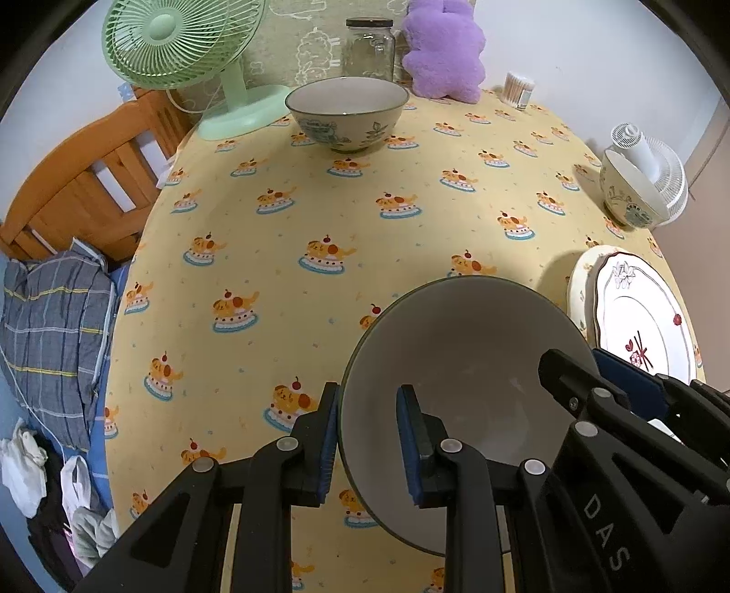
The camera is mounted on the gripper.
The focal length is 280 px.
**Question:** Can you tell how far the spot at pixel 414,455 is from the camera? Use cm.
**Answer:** 7.5 cm

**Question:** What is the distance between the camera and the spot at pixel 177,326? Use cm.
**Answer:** 18.7 cm

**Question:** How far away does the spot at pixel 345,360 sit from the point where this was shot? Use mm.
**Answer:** 182 mm

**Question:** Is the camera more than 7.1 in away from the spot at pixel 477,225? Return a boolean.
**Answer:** true

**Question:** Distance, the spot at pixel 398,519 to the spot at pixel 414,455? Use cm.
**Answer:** 4.0 cm

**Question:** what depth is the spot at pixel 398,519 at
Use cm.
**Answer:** 8.8 cm

